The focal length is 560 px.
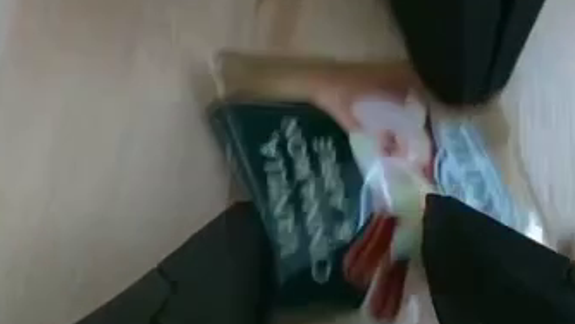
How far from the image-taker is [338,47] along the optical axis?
0.371 ft

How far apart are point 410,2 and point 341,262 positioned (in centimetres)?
5.3

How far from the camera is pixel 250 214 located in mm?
98

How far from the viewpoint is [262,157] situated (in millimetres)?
95

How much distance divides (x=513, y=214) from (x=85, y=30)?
9.3 centimetres

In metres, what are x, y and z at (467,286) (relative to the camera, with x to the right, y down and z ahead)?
(0.027, 0.019, 0.087)

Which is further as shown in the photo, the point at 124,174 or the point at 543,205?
the point at 543,205

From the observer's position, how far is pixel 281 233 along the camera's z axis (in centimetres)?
9.3

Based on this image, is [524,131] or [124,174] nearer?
[124,174]

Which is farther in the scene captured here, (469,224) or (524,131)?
(524,131)

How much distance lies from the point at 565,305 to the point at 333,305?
39mm

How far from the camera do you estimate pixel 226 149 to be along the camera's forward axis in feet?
0.328

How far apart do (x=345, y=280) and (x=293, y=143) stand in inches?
0.96

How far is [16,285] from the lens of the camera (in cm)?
9.3

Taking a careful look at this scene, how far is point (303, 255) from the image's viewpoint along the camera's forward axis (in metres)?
0.093

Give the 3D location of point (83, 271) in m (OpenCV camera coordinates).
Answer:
(-0.035, 0.018, 0.096)

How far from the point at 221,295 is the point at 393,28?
0.072m

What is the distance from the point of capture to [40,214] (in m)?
0.095

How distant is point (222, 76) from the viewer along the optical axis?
0.102 meters

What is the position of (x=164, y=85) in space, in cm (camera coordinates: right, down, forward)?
(-2.3, -1.4, 10.1)

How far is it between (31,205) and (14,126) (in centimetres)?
1.4
